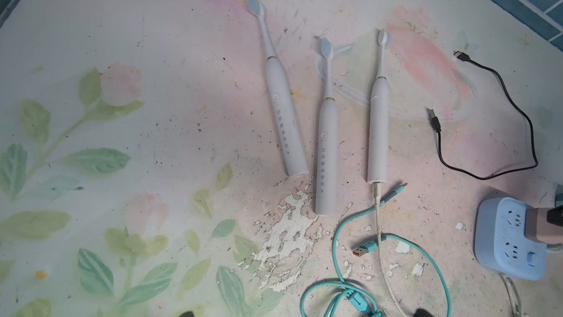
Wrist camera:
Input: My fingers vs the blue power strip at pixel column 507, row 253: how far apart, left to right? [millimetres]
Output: Right 271 mm.
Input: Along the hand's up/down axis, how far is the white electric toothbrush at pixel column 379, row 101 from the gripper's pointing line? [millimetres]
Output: Up 55 mm.
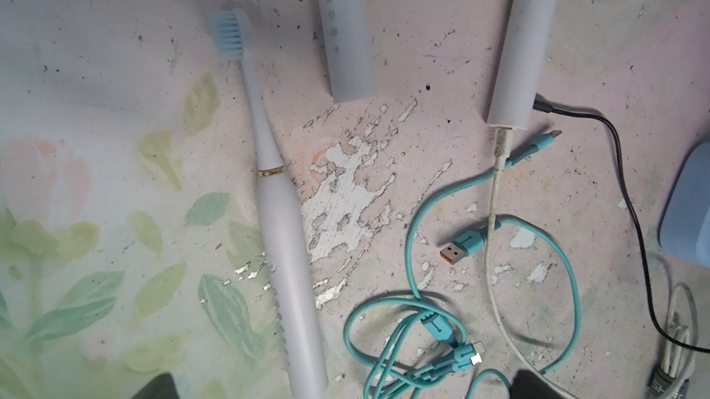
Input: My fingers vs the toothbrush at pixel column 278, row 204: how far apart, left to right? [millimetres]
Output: Left 34 mm.
